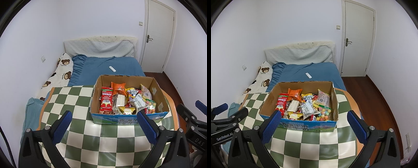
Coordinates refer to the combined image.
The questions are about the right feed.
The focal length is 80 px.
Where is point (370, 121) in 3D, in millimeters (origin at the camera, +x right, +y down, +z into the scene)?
(1013, 615, 1096)

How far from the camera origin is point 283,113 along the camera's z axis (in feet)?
1.309

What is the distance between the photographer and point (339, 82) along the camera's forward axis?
47.96 inches

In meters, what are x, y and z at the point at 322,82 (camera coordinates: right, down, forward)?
(0.050, -0.030, 0.478)

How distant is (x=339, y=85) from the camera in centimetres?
114.4

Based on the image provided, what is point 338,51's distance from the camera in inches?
65.61

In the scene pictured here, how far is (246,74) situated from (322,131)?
1457 millimetres

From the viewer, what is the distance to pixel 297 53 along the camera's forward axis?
159.0 cm

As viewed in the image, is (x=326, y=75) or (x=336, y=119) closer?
(x=336, y=119)

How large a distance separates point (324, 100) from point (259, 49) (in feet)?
5.812

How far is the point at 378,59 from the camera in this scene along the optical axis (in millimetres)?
1440

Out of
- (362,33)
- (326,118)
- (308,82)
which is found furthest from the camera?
(362,33)

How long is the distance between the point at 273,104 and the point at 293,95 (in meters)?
0.130

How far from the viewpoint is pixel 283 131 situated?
339mm

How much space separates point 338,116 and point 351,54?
1.829 meters

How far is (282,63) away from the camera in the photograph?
1665 millimetres

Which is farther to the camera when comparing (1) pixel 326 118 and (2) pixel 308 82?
(2) pixel 308 82
